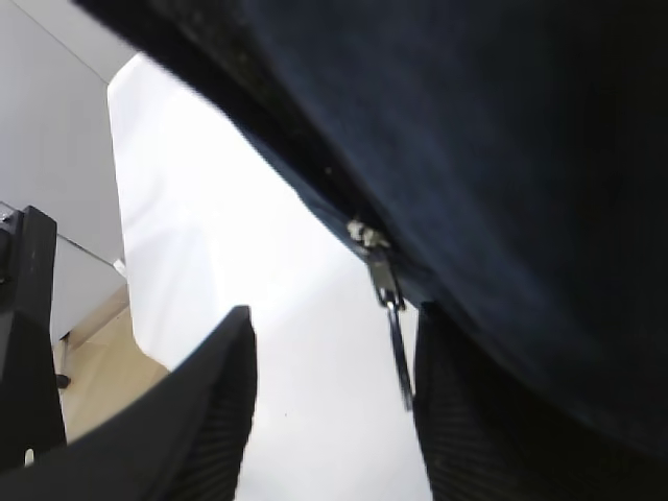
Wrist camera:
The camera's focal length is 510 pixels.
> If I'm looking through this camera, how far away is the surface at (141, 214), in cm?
about 36.6 cm
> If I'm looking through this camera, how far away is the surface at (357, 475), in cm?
about 16.9 cm
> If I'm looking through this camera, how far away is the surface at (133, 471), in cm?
about 6.1 cm
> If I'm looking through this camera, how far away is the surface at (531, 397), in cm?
about 8.0 cm
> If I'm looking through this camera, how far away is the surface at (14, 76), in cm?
about 115.9 cm
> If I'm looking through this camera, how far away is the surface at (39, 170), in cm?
about 129.0 cm
